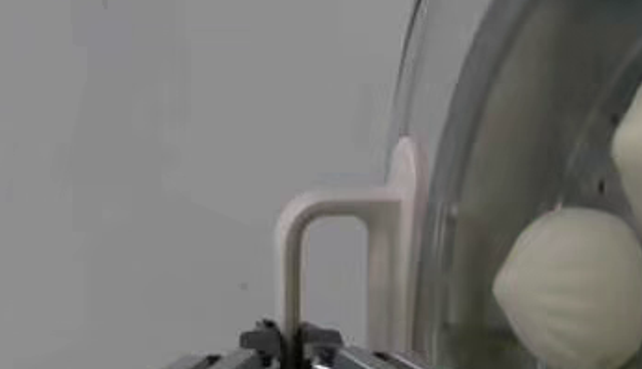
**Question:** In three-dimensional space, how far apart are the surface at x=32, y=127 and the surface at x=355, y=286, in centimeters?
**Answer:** Approx. 30.6 cm

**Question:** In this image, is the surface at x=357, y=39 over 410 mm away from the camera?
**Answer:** Yes

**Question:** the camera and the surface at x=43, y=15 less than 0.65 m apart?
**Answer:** Yes

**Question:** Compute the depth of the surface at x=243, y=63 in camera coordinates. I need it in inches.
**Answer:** Approx. 19.9 in

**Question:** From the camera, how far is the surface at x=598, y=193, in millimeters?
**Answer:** Approx. 325 mm

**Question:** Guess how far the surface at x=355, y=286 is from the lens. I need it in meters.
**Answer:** Approx. 0.529 m

